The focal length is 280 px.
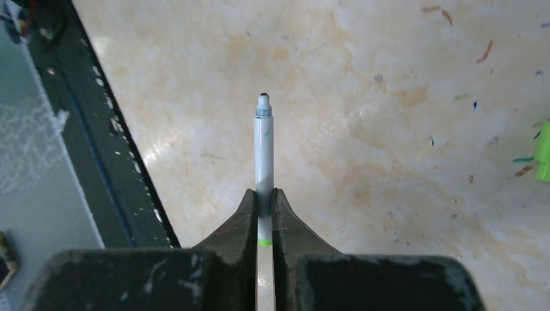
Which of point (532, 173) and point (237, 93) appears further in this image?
point (237, 93)

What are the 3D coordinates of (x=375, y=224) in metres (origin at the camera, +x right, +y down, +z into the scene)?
(0.078, 0.052, 0.218)

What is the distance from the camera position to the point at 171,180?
31.4cm

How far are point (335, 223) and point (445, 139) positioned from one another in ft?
0.338

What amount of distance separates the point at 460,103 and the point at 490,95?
0.054ft

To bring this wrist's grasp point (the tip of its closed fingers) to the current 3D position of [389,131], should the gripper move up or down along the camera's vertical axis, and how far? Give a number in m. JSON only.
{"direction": "up", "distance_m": 0.040}

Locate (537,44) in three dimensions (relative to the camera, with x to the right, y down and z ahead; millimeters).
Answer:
(157, -68, 166)

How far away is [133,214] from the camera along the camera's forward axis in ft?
1.132

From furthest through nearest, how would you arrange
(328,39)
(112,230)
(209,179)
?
(112,230)
(209,179)
(328,39)

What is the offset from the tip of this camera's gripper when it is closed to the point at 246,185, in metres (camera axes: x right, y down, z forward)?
(-0.024, 0.007, 0.121)

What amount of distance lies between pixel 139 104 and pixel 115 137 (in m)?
0.060

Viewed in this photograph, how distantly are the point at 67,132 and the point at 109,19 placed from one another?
0.168 m

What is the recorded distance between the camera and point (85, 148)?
37.3 cm

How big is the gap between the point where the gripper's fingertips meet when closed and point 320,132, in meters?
0.101

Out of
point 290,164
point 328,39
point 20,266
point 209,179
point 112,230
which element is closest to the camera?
point 328,39

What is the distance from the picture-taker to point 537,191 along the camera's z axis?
0.564 feet

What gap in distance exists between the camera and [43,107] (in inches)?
16.25

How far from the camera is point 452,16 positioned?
0.603ft

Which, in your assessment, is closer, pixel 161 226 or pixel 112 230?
pixel 161 226

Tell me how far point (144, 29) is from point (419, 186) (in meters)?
0.322

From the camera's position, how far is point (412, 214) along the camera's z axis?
0.673 ft

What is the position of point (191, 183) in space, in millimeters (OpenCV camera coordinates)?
(-90, 28, 301)

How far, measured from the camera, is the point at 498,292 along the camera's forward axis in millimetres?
185

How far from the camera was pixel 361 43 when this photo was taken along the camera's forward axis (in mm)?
211

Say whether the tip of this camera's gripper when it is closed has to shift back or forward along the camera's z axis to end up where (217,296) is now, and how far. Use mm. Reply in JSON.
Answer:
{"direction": "back", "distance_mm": 109}

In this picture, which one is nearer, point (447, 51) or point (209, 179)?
point (447, 51)

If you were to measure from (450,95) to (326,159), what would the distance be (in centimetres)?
9.8
